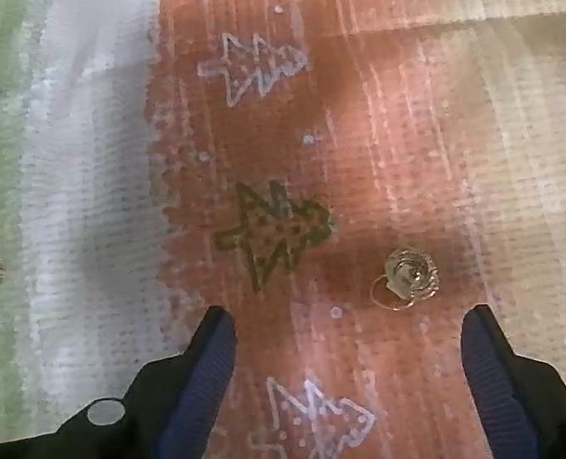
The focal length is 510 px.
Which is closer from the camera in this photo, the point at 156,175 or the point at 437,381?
the point at 437,381

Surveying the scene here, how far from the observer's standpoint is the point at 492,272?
162 mm

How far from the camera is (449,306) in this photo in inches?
6.35

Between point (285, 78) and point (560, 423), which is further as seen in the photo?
point (285, 78)

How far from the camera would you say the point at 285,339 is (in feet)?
0.54

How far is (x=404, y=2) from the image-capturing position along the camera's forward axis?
0.19 meters

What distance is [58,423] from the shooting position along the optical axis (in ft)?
0.56

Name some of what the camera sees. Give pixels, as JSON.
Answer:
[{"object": "small gold ring", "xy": [409, 278]}]

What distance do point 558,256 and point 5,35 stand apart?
10.56 inches

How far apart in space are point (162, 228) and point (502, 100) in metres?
0.14

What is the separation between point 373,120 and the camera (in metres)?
0.18

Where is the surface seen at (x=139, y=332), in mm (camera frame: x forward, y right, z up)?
(172, -51, -36)

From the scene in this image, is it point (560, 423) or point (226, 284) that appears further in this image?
point (226, 284)

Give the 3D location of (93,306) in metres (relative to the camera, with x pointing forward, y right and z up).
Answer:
(0.177, -0.070, -0.029)

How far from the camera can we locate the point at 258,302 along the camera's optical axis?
168 millimetres

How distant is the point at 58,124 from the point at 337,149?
118mm

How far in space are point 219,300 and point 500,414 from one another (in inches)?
4.10

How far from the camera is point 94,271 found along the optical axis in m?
0.18
